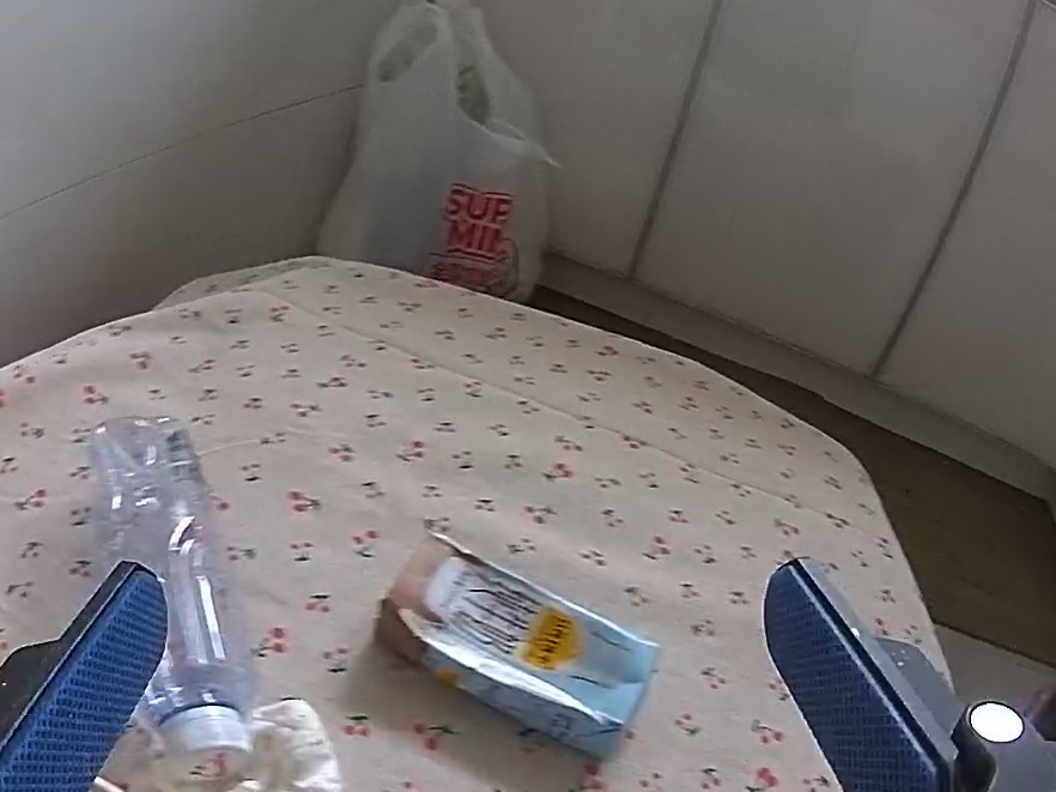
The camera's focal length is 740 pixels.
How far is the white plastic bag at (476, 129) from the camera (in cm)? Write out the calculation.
True size: about 23.1 cm
Opposite edges: (363, 101), (541, 145)
Size in pixels = sqrt((541 - 363)^2 + (145 - 101)^2) = 183 px
Depth = focal length * true size / size in pixels = 740 * 23.1 / 183 = 93.4 cm
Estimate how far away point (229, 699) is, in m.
0.24
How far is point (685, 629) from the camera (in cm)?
35.8
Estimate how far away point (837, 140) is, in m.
0.86
